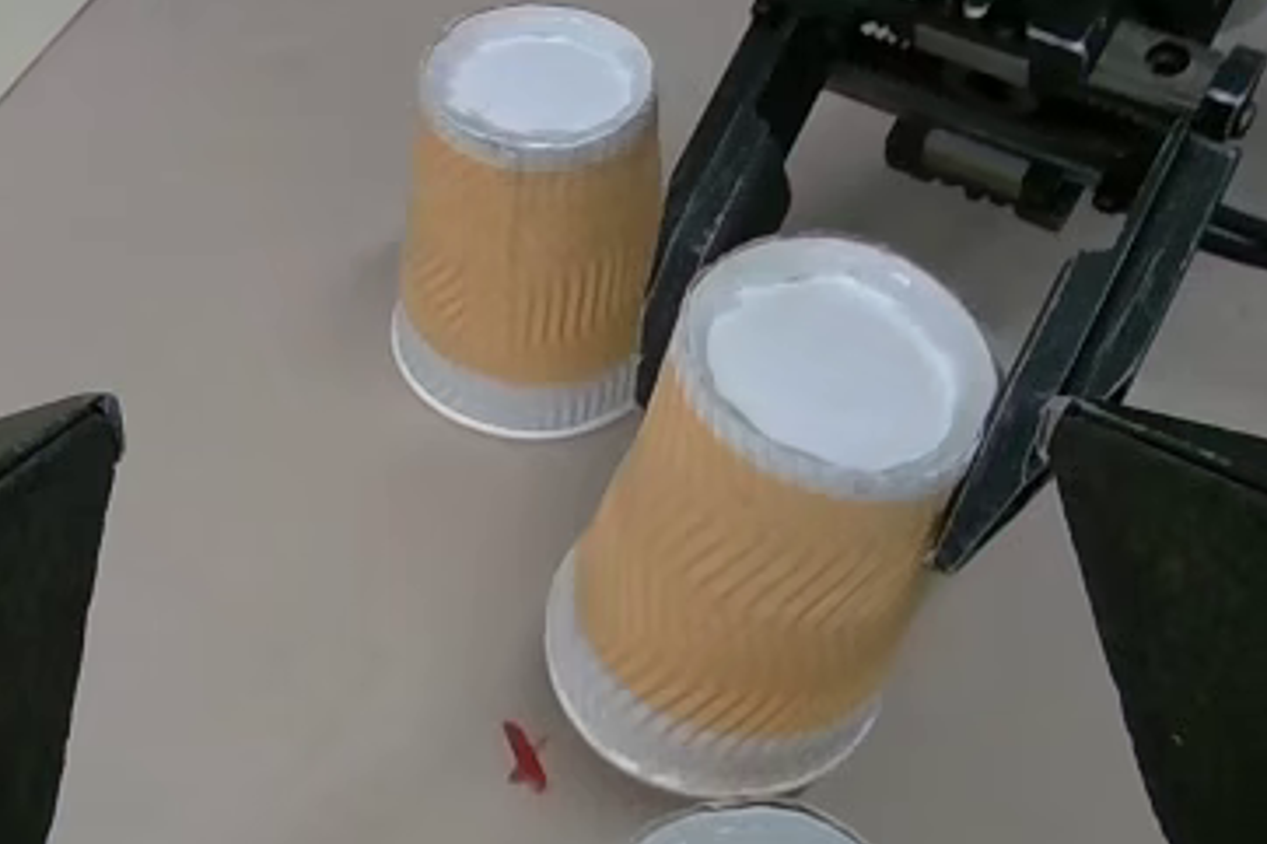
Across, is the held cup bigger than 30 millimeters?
Yes.

